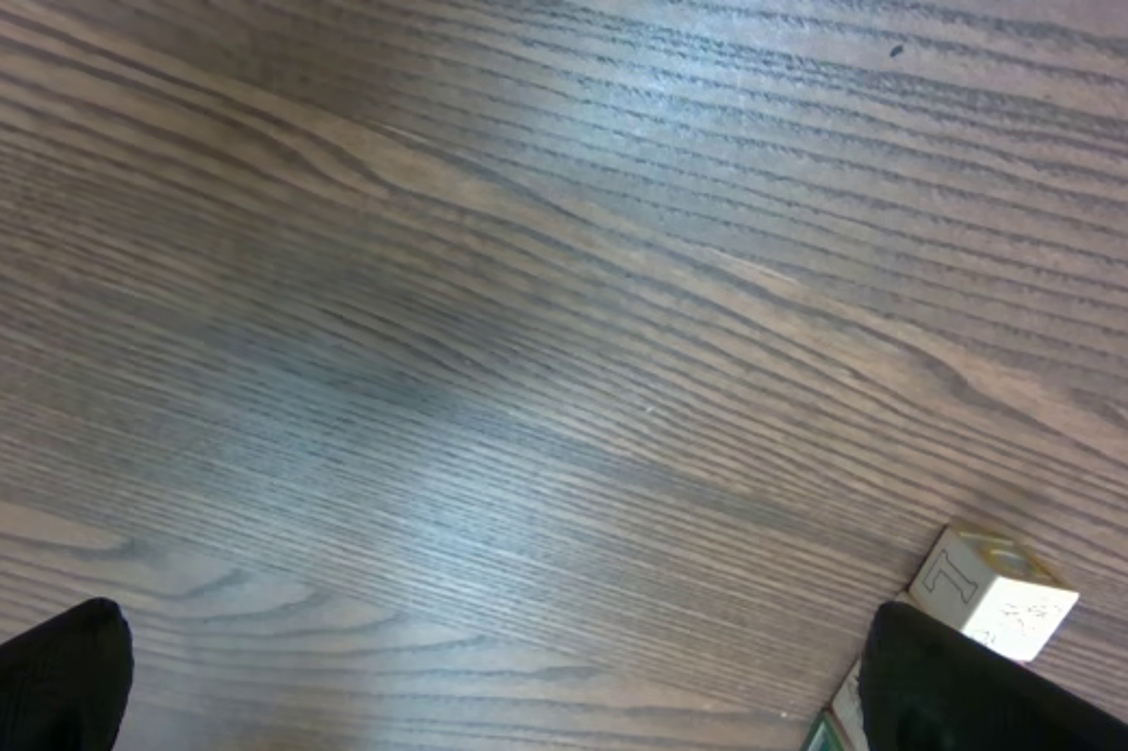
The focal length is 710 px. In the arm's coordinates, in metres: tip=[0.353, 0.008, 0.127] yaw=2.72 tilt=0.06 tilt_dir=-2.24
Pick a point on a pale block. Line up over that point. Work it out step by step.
Pale block: pixel (985, 587)
Where the gripper would land: (476, 331)
Error right in the image ≈ 0.166 m
Error up in the image ≈ -0.078 m
Image right, in the arm's axes = (cos(yaw), sin(yaw)) = (cos(2.72), sin(2.72)) = (-0.912, 0.409)
Image up, in the arm's axes = (-sin(yaw), cos(yaw)) = (-0.409, -0.912)
Move = error right × image right + error up × image up = 0.166 × (-0.912, 0.409) + (-0.078) × (-0.409, -0.912) = (-0.119, 0.139) m
Target = tip + move = (0.353, 0.008) + (-0.119, 0.139) = (0.234, 0.147) m
Distance to move = √((-0.119)² + 0.139²) = 0.183 m
Lined up before moving (within 0.02 m)? 0.183 ≥ 0.02, so no
